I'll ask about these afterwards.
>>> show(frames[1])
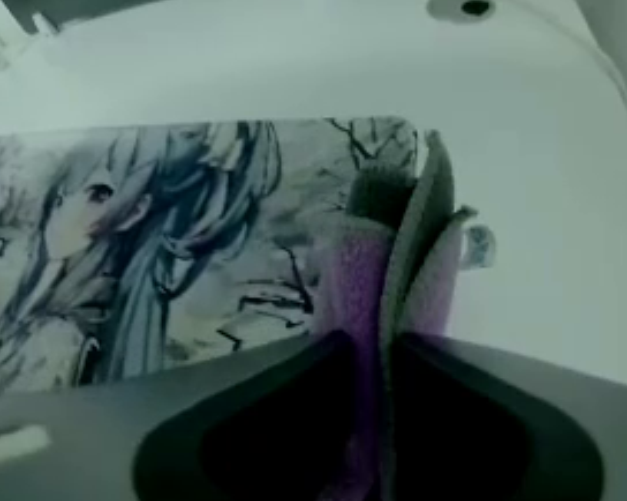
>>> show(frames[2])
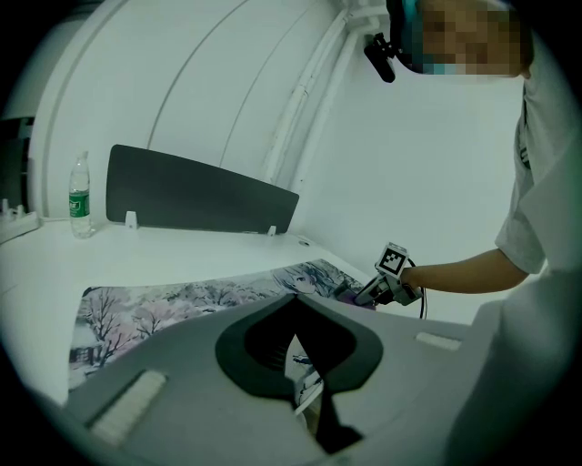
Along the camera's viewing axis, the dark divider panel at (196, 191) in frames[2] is 41 centimetres out.
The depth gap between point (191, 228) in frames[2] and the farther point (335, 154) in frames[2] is 39 centimetres.
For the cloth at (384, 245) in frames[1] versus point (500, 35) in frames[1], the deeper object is point (500, 35) in frames[1].
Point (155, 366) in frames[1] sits 20 centimetres from the camera.
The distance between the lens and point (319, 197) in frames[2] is 91 centimetres.
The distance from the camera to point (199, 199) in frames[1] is 24 centimetres.
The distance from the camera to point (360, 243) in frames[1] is 11 centimetres.
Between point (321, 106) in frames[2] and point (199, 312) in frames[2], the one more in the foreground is point (199, 312) in frames[2].
